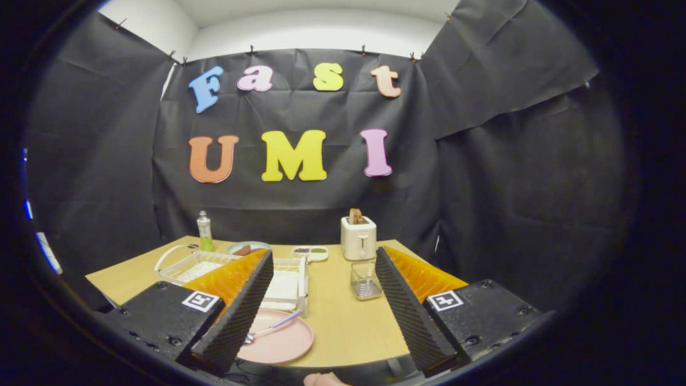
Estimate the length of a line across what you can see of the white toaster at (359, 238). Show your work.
Actual size ≈ 13.3 cm
Endpoints: (340, 238), (376, 238)
Apparent size = 376 - 340 = 36 px
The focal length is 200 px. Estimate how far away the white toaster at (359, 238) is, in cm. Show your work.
Depth = focal length * actual size / apparent size = 200 * 13.3 / 36 = 73.9 cm
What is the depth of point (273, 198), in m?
1.031
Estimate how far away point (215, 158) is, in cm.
101.8
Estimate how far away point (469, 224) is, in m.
0.787
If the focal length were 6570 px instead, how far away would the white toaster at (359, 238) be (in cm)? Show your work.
Depth = focal length * actual size / apparent size = 6570 * 13.3 / 36 = 2427.2 cm
